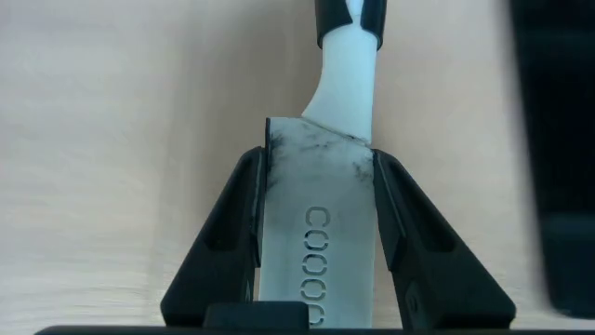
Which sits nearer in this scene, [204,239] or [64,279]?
[204,239]

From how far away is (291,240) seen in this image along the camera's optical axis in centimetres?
12.2

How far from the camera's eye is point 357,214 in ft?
0.410

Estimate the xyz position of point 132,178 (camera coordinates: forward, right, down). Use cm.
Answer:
(20.4, -11.3, 0.8)

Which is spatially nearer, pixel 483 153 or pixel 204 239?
pixel 204 239

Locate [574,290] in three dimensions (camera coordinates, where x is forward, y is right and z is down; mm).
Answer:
(186, 174, 78)

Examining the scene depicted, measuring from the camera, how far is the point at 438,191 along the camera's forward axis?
0.202 m

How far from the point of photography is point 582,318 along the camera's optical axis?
18.1cm

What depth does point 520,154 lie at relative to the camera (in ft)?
0.688

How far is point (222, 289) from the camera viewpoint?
0.237 feet

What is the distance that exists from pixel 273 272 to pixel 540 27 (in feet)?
0.930

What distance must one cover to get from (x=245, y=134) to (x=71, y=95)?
13.8cm

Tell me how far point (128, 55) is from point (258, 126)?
123mm

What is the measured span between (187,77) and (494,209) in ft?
0.785

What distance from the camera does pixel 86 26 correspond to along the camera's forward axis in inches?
9.58

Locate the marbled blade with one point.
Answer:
(322, 187)

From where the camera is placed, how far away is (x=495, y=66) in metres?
0.231
